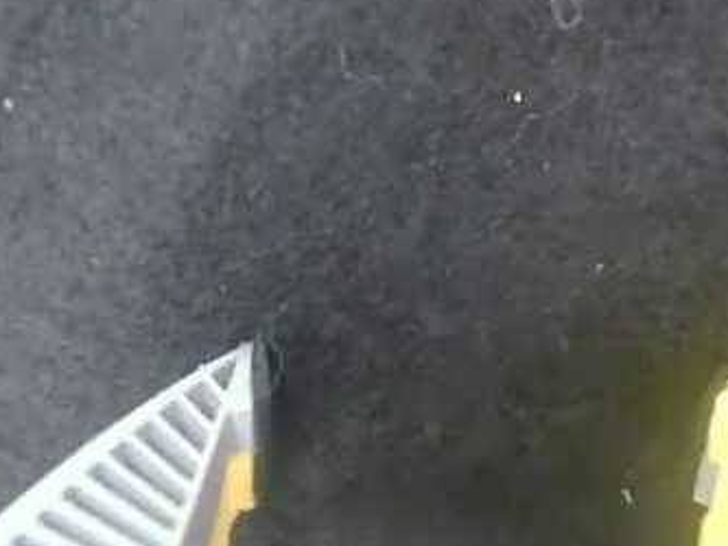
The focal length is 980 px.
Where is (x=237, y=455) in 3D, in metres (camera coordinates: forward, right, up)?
(0.111, -0.014, -0.020)

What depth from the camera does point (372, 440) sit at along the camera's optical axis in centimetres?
13.3

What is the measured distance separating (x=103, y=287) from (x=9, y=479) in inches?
1.20

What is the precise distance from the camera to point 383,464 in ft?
0.437

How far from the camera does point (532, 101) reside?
0.401 feet

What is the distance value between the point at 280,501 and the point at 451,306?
3.6 cm

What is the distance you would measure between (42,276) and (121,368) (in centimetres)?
1.6

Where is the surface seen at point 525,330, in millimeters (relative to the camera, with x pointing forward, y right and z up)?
(128, 21, -8)

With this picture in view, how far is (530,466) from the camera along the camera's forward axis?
131mm

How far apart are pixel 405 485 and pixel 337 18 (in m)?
0.062

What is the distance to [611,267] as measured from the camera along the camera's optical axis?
125 millimetres

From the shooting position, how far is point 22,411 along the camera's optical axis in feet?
0.442

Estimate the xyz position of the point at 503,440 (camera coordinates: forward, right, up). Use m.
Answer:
(0.131, 0.019, -0.022)

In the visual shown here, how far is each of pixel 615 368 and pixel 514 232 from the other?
2.2 centimetres

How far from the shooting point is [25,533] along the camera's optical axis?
92 millimetres

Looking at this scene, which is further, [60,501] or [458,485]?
[458,485]

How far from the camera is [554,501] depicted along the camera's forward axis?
13.2 cm

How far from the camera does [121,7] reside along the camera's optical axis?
12.5 centimetres
